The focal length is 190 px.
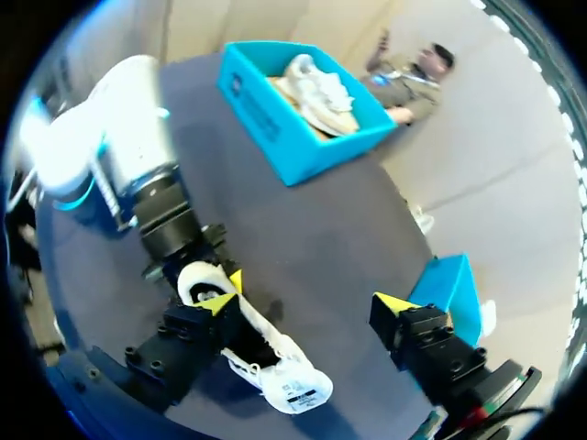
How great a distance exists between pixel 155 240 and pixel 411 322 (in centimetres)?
20.4

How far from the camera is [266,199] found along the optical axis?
361 millimetres

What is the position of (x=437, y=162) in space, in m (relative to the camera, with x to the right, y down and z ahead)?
(1.033, -0.495, 1.211)

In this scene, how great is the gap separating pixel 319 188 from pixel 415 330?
1.243 ft

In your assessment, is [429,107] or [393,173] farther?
[393,173]

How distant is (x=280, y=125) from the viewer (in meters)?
0.302

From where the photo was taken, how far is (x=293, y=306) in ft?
1.070

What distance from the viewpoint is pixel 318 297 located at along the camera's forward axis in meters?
0.352

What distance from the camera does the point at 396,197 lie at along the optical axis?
0.540 m

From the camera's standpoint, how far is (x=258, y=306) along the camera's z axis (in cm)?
30.1

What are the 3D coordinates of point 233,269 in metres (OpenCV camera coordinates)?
(-0.104, 0.062, 0.255)

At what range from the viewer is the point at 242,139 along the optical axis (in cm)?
37.3

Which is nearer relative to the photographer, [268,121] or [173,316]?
[173,316]

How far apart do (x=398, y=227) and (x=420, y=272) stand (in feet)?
0.535

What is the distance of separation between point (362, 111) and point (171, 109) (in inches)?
19.46

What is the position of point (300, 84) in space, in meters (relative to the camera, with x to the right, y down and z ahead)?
(-0.017, -0.369, 0.409)

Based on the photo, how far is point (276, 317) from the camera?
308 mm

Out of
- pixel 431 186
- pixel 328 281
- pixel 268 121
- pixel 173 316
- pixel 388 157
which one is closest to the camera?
pixel 173 316

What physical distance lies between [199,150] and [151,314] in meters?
0.320

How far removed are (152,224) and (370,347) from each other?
1.539ft

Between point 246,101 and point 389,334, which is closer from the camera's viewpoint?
point 389,334

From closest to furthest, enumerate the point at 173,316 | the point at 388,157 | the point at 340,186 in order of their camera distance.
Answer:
the point at 173,316
the point at 340,186
the point at 388,157

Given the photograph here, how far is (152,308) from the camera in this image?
0.719 ft
